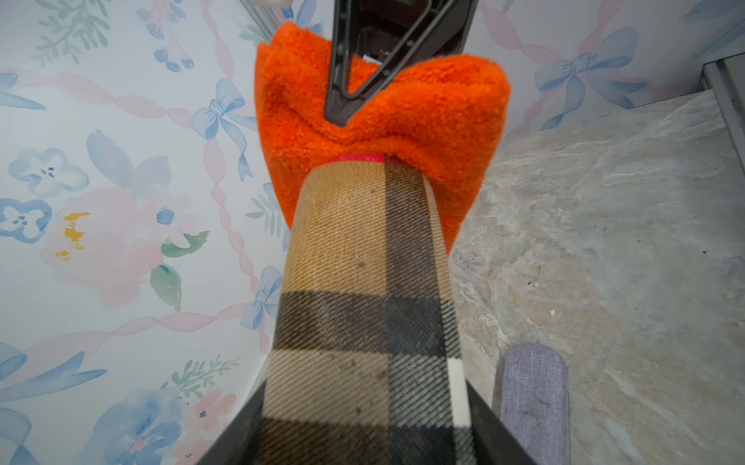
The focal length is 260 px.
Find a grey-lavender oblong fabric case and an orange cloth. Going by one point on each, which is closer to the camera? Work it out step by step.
Grey-lavender oblong fabric case: at (534, 403), depth ≈ 27.8 cm
Orange cloth: at (403, 121), depth ≈ 10.5 cm
Depths: 10.5 < 27.8
Answer: orange cloth
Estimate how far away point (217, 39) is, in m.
0.584
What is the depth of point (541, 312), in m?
0.354
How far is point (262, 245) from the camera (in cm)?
64.2
